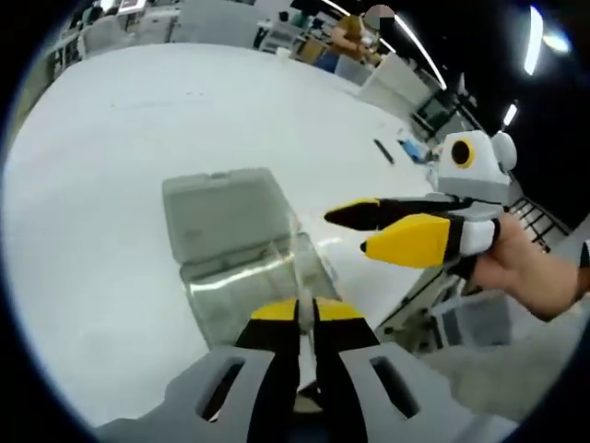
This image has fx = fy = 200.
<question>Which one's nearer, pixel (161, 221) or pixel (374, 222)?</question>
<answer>Pixel (374, 222) is closer.</answer>
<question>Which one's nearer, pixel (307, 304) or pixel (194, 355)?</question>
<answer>Pixel (307, 304) is closer to the camera.</answer>
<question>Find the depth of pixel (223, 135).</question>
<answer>33.4 centimetres from the camera.</answer>
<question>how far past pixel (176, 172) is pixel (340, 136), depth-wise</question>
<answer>I'd say 30.2 centimetres.</answer>
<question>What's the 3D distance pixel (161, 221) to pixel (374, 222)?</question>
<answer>About 25.3 centimetres, straight-line.</answer>
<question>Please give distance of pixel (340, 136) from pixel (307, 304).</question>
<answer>It comes to 54.5 centimetres.</answer>
